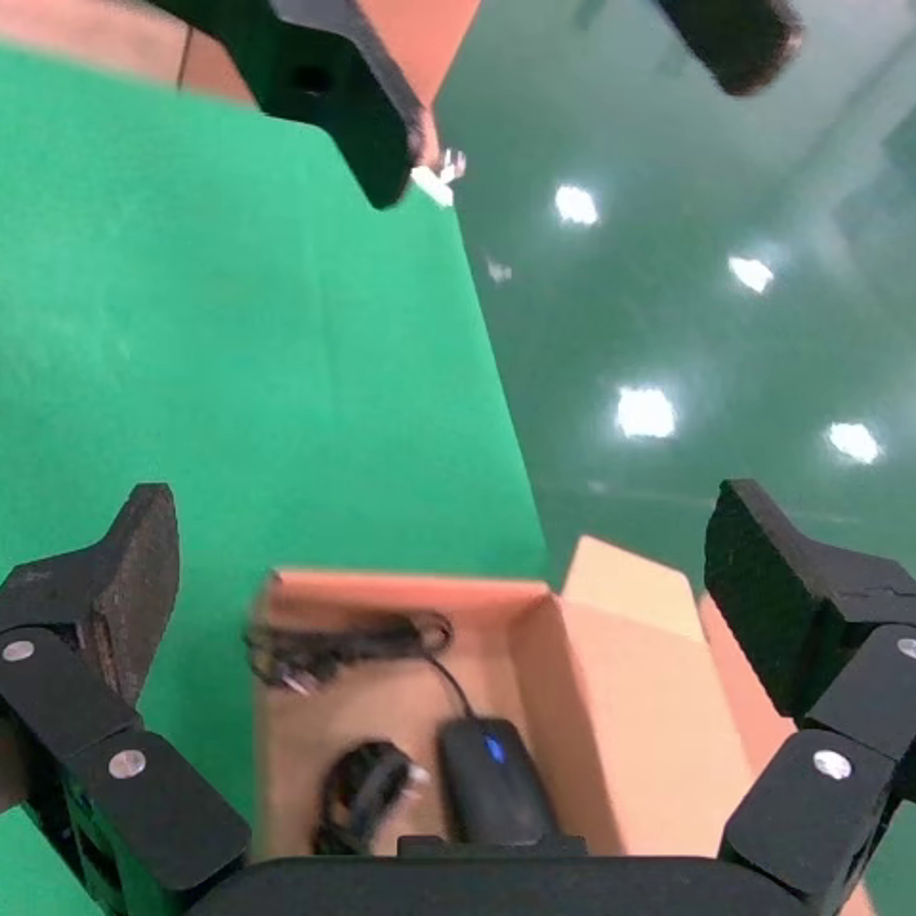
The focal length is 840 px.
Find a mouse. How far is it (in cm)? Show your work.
Location: (499, 783)
Edge pixels: (446, 799), (534, 766)
Size in pixels = √((534 − 446)² + (799 − 766)²) = 94 px
Actual size ≈ 5.4 cm
Distance from the camera = focal length × actual size ÷ size in pixels = 840 × 5.4 ÷ 94 = 48.3 cm
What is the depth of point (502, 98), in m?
2.193
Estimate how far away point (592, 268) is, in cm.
192.3
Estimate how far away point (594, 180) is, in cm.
214.8
